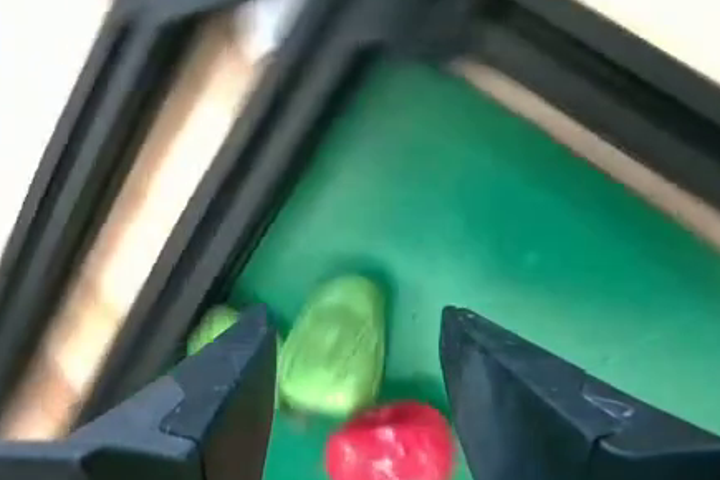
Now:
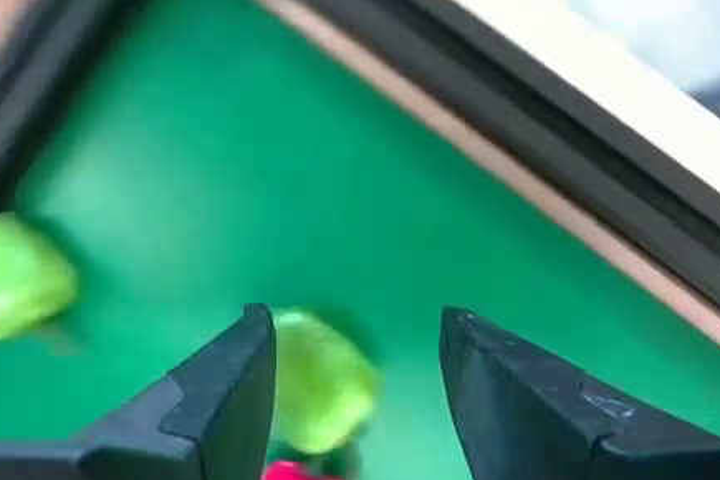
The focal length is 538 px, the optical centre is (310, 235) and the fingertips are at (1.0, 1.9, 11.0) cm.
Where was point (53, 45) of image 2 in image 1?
[280, 137]
